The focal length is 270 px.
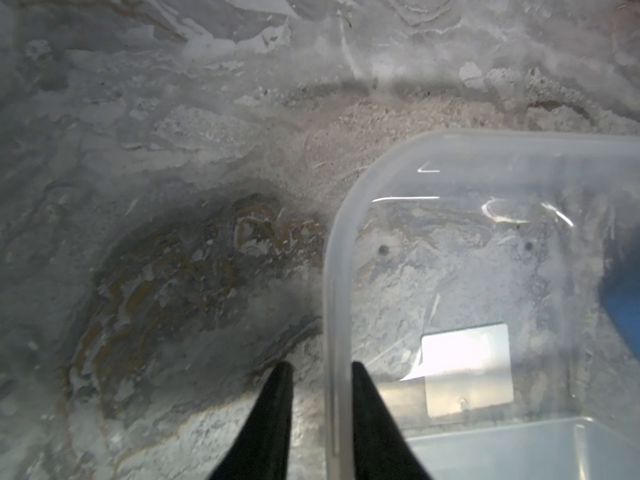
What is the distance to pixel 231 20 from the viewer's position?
0.11m

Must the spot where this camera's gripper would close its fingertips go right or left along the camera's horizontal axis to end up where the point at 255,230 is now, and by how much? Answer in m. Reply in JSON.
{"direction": "left", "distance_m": 0.029}

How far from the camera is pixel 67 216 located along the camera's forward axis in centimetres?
10.6

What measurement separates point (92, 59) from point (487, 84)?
176 millimetres

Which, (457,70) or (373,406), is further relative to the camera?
(457,70)

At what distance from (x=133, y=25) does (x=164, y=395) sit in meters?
0.14

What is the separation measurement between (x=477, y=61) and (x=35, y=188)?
19.9 centimetres

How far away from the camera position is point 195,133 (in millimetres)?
111

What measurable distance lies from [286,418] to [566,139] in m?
0.18

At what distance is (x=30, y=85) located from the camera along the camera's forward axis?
103mm

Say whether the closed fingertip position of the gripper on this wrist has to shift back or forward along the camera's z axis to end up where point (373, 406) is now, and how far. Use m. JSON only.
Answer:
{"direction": "back", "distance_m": 0.025}

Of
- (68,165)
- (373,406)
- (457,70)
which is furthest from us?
(457,70)

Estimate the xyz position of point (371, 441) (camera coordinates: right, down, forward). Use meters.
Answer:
(0.012, 0.043, 0.063)

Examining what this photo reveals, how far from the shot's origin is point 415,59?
124 millimetres

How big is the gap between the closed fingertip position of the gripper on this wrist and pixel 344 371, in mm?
27

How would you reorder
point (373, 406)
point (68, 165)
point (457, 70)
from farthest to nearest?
point (457, 70), point (68, 165), point (373, 406)

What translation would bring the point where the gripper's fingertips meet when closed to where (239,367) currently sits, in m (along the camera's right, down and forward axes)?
(-0.035, 0.004, 0.018)

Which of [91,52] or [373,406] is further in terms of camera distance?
[91,52]

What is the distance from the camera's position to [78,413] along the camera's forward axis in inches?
4.22

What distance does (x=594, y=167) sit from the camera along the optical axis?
0.450 feet

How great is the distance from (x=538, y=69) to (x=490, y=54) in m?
0.03

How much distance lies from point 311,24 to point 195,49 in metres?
0.05

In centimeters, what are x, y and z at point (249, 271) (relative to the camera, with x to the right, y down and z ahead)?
(-3.0, 1.2, 11.5)

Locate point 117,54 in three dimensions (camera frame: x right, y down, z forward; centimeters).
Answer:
(-8.2, -7.1, 10.7)

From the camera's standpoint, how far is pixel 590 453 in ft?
0.46

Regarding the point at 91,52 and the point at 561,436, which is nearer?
the point at 91,52

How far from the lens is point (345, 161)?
120mm
